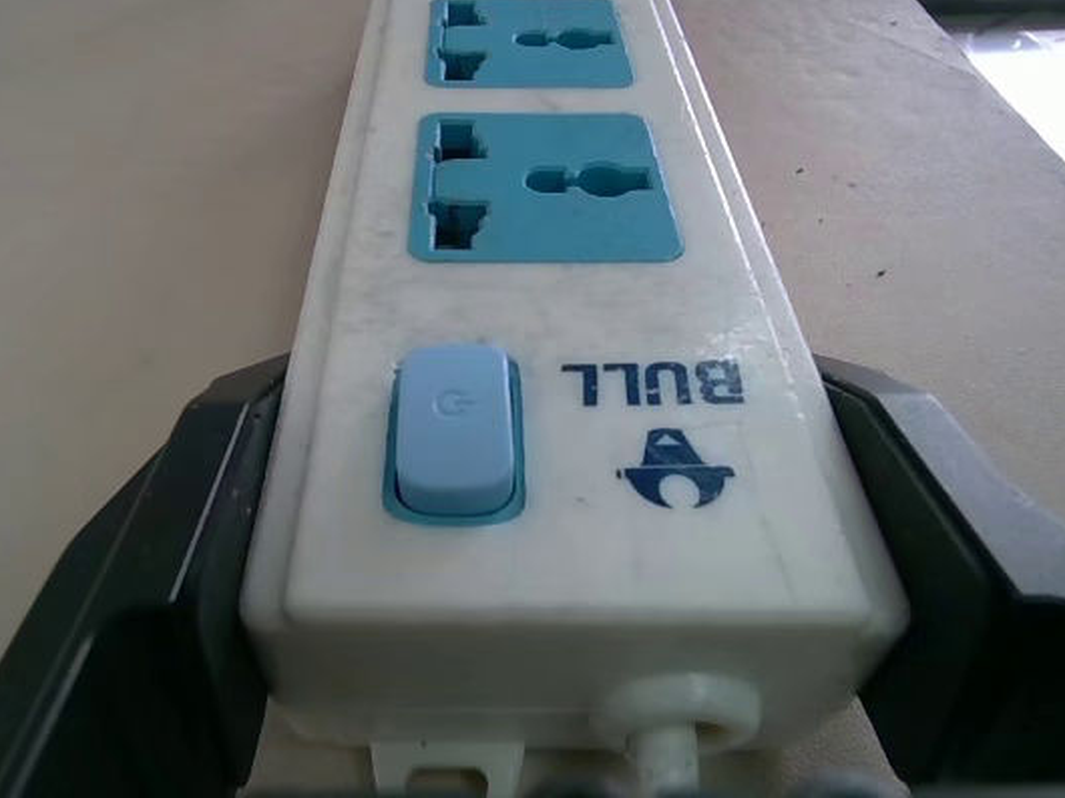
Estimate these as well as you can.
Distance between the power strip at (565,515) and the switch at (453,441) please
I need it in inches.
Somewhere around 0.5 inches.
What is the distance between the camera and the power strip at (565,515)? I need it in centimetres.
Close to 6.9 centimetres.
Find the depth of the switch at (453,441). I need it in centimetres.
Around 7.1 centimetres.
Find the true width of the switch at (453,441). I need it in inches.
Approximately 0.4 inches.
